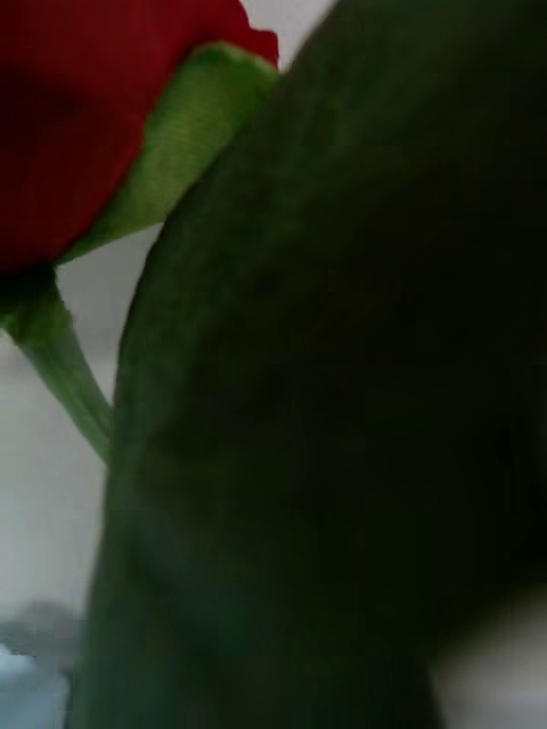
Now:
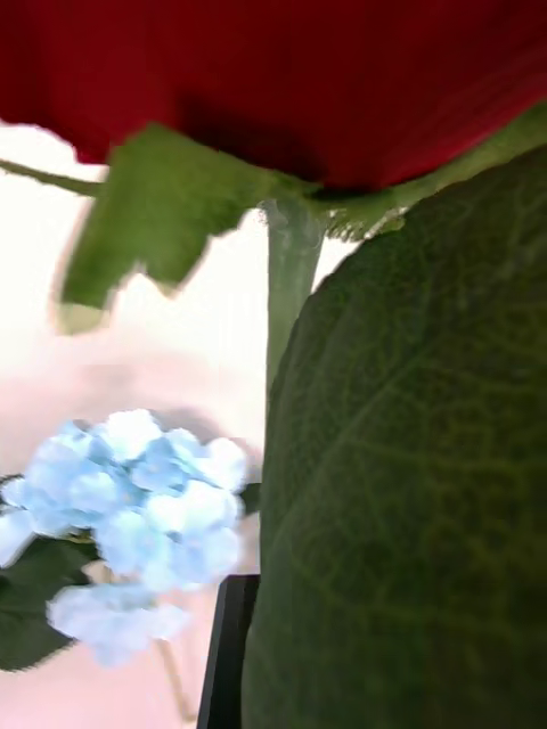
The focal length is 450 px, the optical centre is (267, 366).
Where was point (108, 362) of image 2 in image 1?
out of view
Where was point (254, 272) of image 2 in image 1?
out of view
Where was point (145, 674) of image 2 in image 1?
out of view
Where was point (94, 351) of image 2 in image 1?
out of view
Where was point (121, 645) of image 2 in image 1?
out of view
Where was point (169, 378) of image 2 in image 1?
out of view
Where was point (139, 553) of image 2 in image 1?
out of view
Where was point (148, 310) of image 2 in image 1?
out of view
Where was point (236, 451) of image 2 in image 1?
out of view
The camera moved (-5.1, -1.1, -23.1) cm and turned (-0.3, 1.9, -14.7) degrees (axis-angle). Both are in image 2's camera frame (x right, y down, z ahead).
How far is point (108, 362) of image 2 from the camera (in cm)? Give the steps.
In image 1: out of view, so can't triangulate
Estimated depth: about 32.1 cm
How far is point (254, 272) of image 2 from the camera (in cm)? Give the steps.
In image 1: out of view, so can't triangulate
Estimated depth: about 29.5 cm
